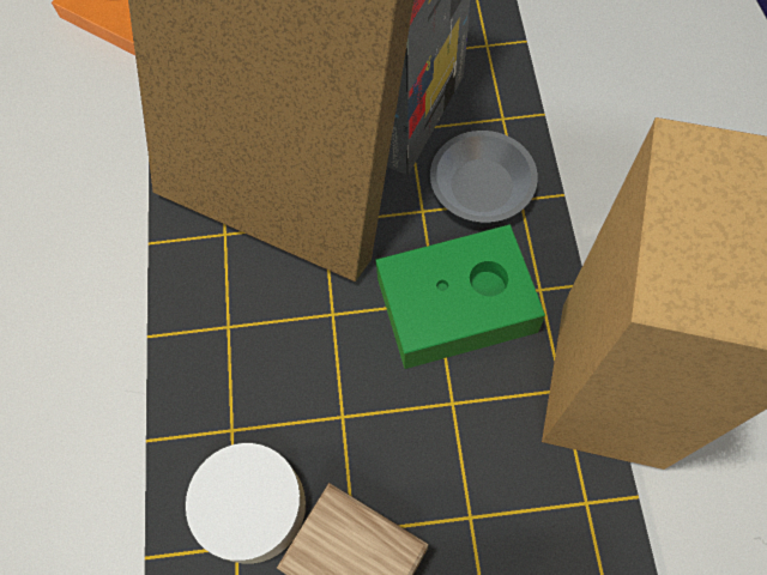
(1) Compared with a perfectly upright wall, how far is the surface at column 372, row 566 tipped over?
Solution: ~90°.
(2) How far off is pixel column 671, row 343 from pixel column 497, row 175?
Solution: ~0.201 m.
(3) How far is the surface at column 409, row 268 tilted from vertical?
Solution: ~90°.
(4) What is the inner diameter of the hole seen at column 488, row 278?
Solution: ~0.018 m.
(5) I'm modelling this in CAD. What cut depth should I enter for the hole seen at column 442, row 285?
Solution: ~0.004 m.
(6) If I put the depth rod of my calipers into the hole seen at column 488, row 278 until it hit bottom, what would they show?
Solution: ~0.012 m.
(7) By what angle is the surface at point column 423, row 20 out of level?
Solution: ~90°.
